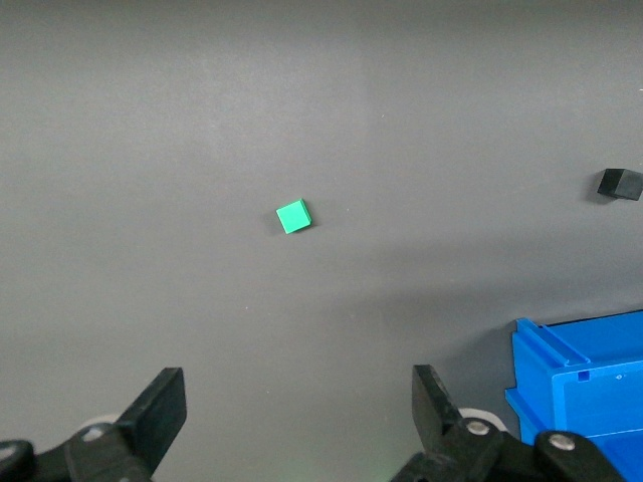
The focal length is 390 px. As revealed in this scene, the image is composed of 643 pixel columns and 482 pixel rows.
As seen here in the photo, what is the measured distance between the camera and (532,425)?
502 mm

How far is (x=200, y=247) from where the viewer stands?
571 millimetres

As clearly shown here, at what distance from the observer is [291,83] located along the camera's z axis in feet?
1.72

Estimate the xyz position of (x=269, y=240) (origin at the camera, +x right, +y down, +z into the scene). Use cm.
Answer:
(-8.0, -0.7, 56.8)

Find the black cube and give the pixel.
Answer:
(619, 184)

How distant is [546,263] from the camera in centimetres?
56.6

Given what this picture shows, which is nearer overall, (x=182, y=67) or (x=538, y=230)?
(x=182, y=67)

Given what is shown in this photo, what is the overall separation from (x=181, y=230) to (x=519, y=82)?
512 mm

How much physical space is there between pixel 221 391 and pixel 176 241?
0.25 metres

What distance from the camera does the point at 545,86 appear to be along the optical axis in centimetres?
51.8

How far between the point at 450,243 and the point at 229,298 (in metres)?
0.34

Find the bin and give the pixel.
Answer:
(577, 386)

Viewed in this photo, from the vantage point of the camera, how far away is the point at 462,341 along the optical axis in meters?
0.59

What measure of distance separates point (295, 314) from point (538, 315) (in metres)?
0.36

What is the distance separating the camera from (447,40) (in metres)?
0.51

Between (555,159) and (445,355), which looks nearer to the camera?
(555,159)

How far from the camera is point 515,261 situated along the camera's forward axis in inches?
22.31

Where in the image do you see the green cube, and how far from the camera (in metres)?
(292, 216), 0.551 metres

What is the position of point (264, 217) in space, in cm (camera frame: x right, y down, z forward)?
(-8.6, -4.0, 56.1)

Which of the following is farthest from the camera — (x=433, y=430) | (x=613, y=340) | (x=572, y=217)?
(x=572, y=217)
